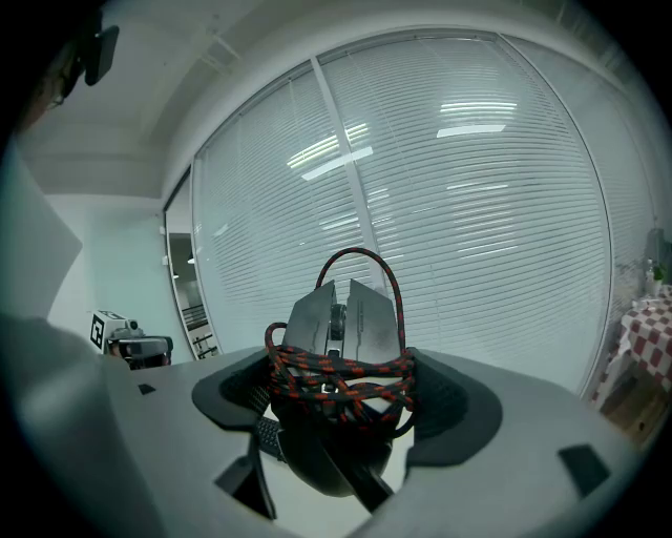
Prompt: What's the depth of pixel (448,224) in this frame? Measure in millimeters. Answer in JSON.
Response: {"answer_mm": 443}

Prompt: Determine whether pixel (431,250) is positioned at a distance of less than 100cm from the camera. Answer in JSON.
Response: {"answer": true}

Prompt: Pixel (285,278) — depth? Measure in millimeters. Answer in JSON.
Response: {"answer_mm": 673}

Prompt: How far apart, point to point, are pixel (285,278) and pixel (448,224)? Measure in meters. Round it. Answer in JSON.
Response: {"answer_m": 0.66}

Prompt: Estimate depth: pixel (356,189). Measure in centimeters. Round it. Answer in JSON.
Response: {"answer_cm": 53}

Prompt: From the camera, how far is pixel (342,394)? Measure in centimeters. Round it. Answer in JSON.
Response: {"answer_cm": 8}

